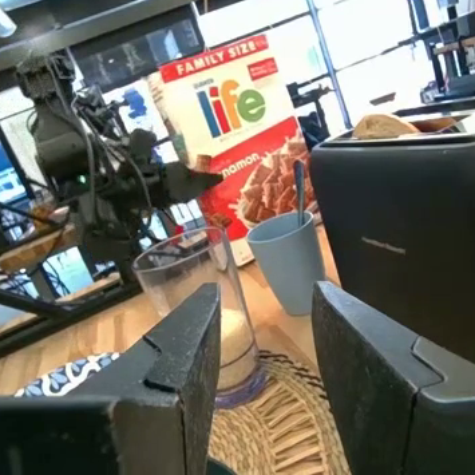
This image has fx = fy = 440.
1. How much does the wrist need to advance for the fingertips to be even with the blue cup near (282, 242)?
About 323 mm, forward only.
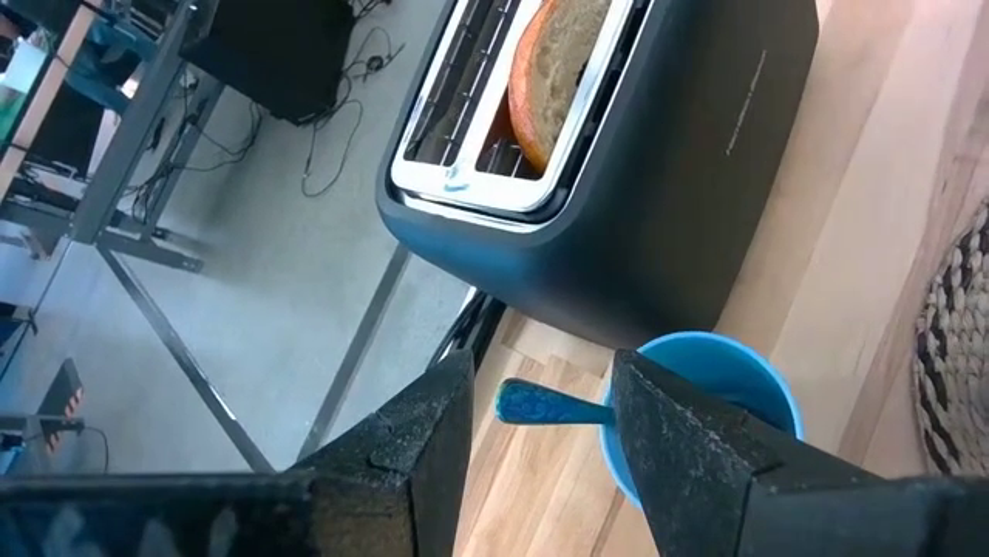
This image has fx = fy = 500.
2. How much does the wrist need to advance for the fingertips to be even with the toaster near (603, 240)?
About 81 mm, forward only.
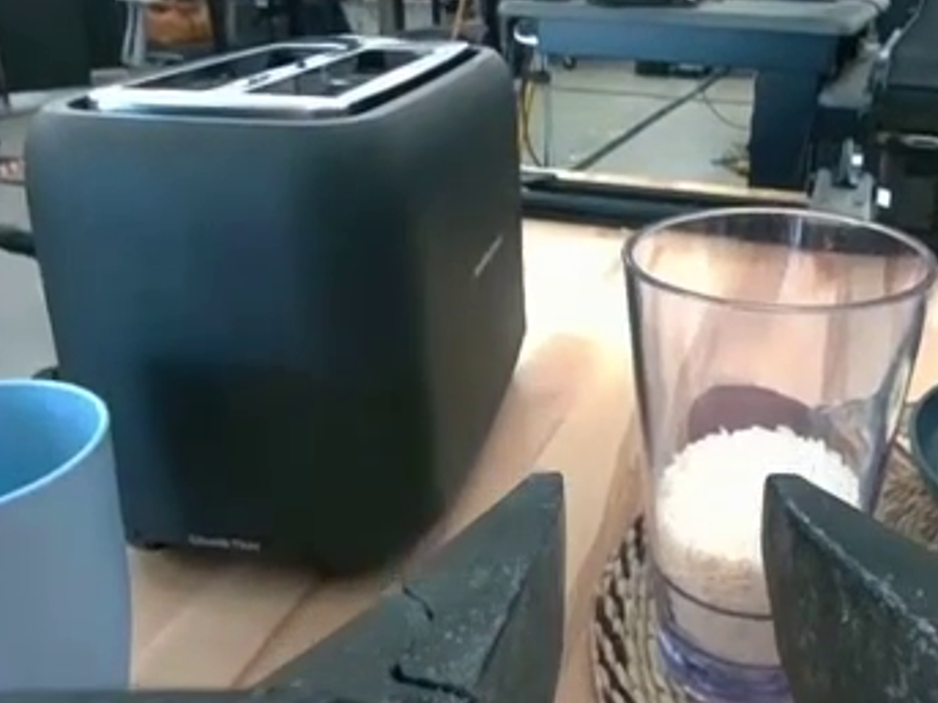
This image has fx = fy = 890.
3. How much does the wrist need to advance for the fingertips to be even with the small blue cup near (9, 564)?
About 95 mm, forward only.
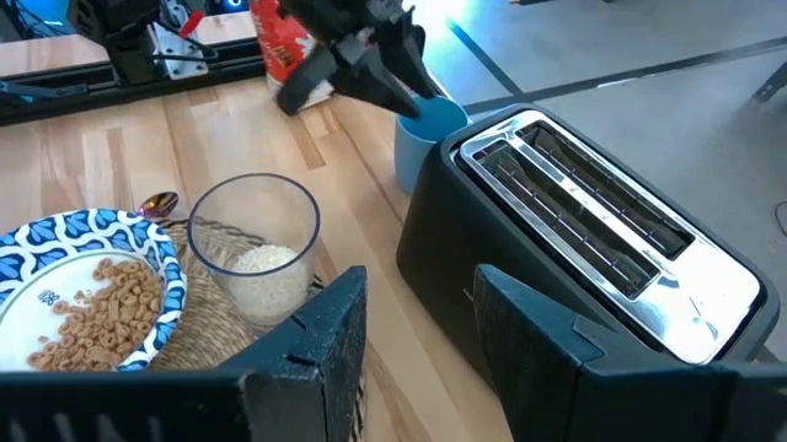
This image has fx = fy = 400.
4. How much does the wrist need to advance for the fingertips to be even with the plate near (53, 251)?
About 236 mm, forward only.
